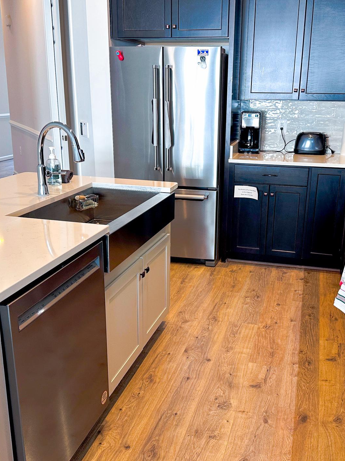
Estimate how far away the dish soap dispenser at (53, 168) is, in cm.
267.9
